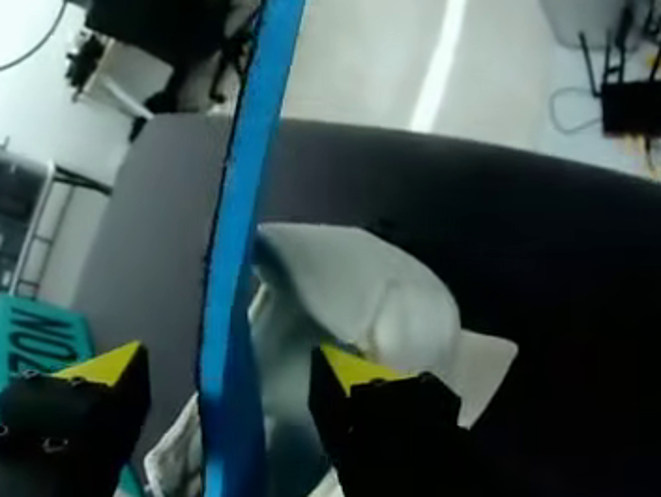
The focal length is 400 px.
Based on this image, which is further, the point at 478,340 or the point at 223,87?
the point at 223,87

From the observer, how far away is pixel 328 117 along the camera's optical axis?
1.482 m

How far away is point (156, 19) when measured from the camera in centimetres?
143.6

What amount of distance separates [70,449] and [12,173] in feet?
8.320

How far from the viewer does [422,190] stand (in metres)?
0.223

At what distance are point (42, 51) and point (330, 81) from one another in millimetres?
1997

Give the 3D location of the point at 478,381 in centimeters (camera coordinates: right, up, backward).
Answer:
(7.0, -6.1, -16.6)

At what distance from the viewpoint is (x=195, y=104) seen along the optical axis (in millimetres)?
2286

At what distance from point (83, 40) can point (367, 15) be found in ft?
5.633

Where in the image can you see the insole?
(235, 203)

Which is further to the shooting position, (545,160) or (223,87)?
(223,87)

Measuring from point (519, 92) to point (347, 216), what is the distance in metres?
0.961

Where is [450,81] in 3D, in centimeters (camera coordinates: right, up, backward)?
(39.9, 49.8, -112.8)

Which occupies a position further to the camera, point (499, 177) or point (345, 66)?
point (345, 66)

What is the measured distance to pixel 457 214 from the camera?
203 mm

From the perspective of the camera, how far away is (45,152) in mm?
2122

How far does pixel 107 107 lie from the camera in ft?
7.554

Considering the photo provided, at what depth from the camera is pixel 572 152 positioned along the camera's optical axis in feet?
2.460
